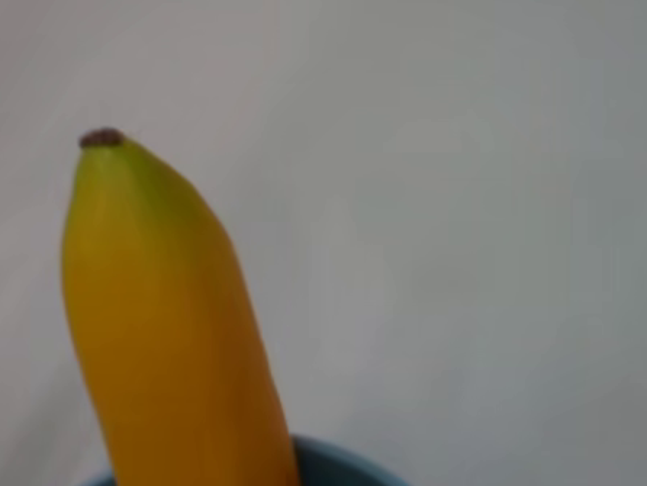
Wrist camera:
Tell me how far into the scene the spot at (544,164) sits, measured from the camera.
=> 30.3 centimeters
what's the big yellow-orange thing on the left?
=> a banana
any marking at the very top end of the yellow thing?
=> small dark brown tip
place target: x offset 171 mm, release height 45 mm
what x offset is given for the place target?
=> The x offset is 171 mm.
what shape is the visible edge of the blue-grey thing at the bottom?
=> It's a curved arc, like part of a round rim.
